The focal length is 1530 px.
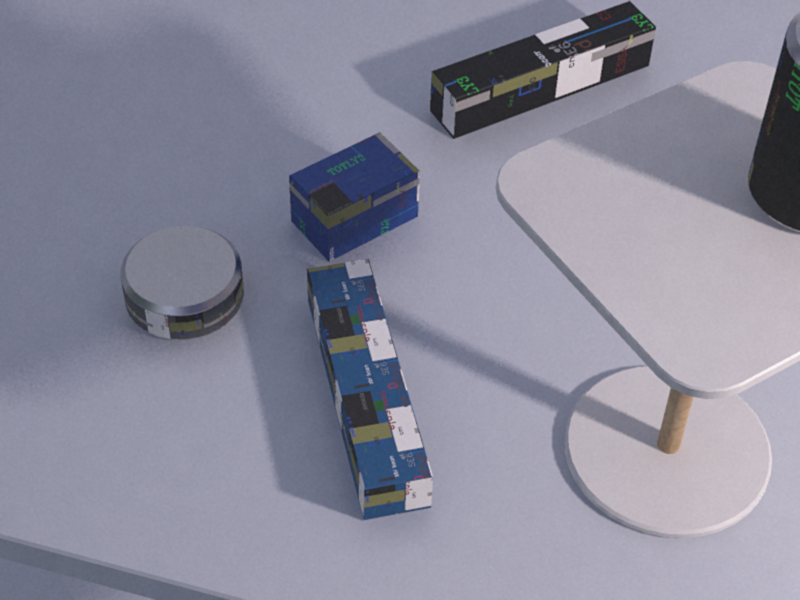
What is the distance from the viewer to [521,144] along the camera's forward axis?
121.2 cm

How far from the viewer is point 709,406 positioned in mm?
1035

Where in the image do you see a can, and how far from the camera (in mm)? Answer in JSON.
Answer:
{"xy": [182, 282], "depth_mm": 1063}

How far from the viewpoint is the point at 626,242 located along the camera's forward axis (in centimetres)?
82.7

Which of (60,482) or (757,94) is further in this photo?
(60,482)

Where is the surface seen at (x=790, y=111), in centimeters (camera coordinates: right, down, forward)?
(20.0, -9.7, 78.3)

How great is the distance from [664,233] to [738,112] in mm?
113

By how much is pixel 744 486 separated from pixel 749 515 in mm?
19

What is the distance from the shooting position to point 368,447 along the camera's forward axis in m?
0.97

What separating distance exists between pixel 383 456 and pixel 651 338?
0.805 feet

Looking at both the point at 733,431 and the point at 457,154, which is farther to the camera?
the point at 457,154

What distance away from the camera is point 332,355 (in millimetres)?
1021

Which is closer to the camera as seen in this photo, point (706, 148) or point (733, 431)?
point (706, 148)

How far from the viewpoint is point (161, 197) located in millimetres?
1166

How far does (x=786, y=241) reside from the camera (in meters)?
0.83

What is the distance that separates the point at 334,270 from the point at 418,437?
0.15 metres

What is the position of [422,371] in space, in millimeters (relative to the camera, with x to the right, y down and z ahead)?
(16, 50, 1060)

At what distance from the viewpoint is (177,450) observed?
3.323 feet
